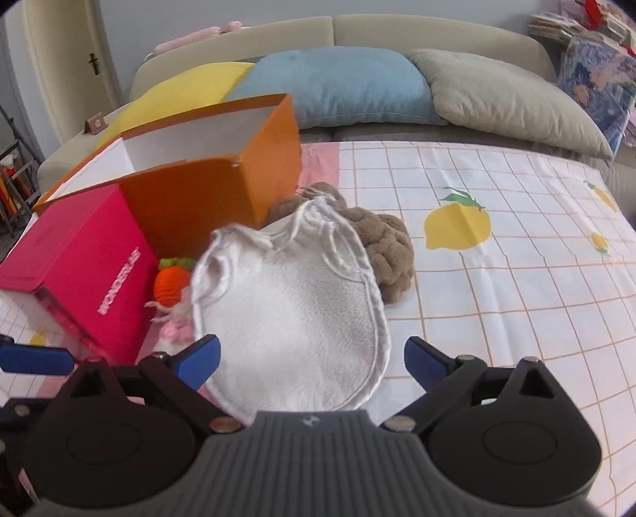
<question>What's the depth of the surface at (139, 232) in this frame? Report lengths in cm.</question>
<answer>Close to 22.4 cm.</answer>
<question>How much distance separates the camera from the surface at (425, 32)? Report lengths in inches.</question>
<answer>Estimated at 31.7 in.</answer>
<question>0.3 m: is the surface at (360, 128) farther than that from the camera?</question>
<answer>yes</answer>
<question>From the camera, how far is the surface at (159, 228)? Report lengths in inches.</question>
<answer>Maybe 8.8 in.</answer>
